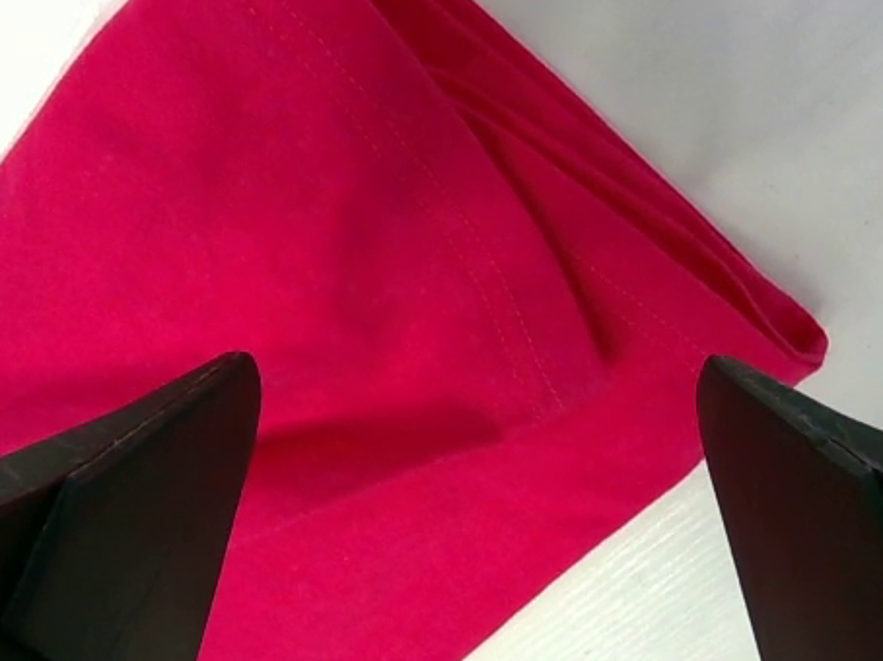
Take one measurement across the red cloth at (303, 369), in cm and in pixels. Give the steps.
Actual size ≈ 18.5 cm
Opposite edges: (29, 130), (547, 581)
Size in the image = √((547 - 29)² + (581 - 130)²) = 687 px
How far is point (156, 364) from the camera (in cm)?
19.9
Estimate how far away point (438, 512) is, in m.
0.22
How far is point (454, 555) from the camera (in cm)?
22.6
